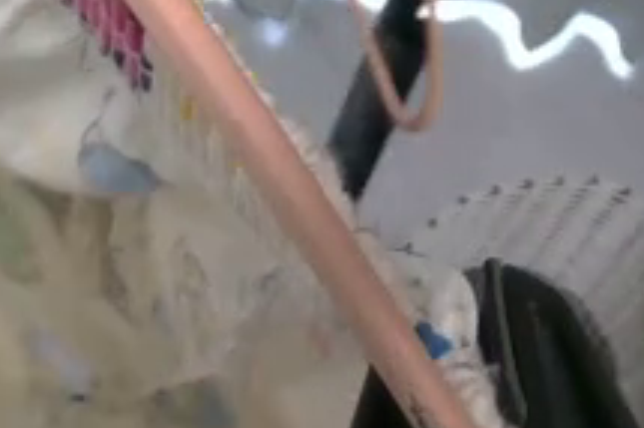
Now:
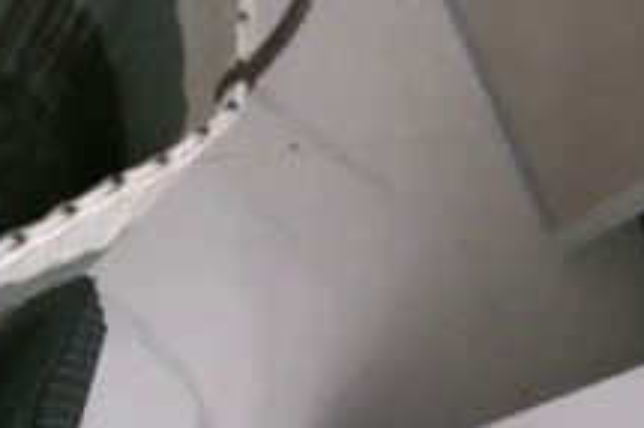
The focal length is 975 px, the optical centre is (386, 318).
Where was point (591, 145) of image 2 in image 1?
out of view
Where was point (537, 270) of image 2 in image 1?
out of view
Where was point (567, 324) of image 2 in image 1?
out of view
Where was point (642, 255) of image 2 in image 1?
out of view
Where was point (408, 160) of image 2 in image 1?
out of view
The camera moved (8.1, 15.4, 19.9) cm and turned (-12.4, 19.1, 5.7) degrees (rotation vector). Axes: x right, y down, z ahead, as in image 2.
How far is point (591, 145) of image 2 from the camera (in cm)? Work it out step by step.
Same point in image 1: out of view, so can't triangulate
Depth by eye ~ 136.0 cm
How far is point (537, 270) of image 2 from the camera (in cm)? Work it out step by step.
Same point in image 1: out of view, so can't triangulate
Depth by eye ~ 139.9 cm
